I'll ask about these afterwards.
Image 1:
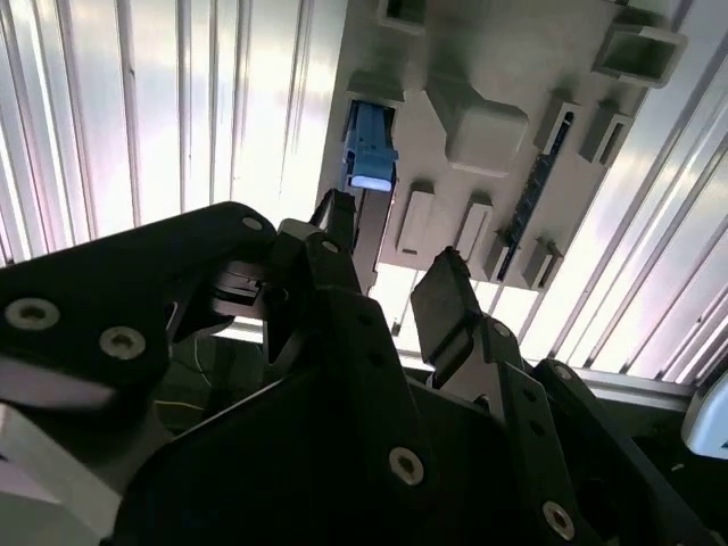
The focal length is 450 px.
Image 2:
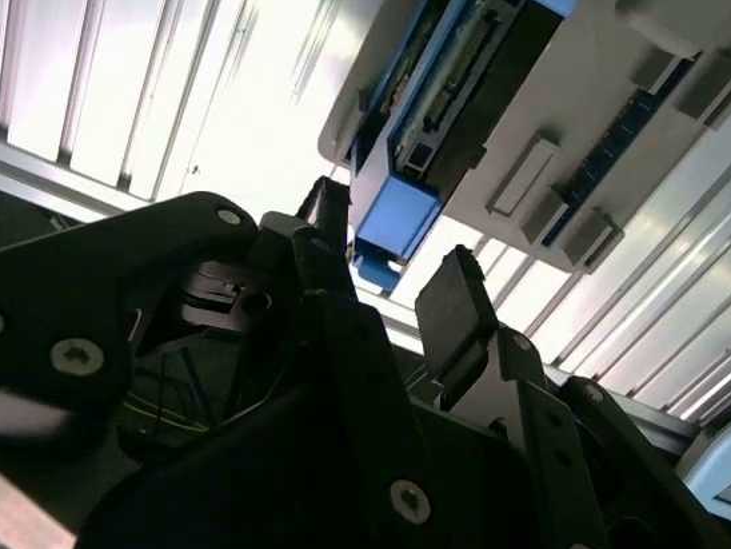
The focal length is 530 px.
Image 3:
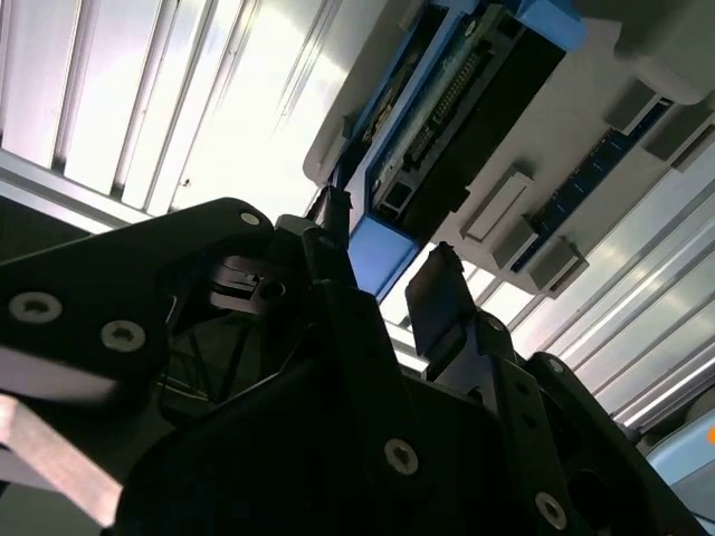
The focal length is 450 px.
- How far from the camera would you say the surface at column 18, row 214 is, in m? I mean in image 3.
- I'd estimate 0.327 metres.
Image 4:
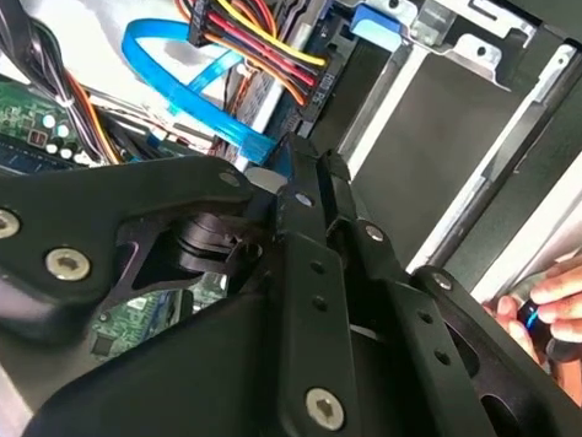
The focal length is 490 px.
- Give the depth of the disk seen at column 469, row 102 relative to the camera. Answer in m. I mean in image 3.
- 0.126 metres, roughly.
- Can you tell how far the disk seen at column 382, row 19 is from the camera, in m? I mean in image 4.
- About 0.158 metres.
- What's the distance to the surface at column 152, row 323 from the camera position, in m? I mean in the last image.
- Approximately 0.382 metres.
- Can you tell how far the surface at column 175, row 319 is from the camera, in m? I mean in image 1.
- The depth is 0.088 metres.
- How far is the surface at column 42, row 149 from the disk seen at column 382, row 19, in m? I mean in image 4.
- Straight line: 0.243 metres.
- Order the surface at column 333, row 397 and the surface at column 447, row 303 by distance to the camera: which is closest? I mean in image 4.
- It looks like the surface at column 333, row 397 is nearer.
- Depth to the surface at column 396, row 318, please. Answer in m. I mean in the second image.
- 0.414 metres or so.
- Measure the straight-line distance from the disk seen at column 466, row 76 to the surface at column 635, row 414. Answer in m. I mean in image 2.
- Looks like 0.414 metres.
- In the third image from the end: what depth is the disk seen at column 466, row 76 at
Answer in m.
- Looks like 0.169 metres.
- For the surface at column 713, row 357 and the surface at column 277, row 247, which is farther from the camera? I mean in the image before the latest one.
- Looks like the surface at column 713, row 357.
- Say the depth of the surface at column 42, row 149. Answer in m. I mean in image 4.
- I'd estimate 0.307 metres.
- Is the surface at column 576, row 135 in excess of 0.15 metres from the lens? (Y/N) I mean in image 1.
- Y.
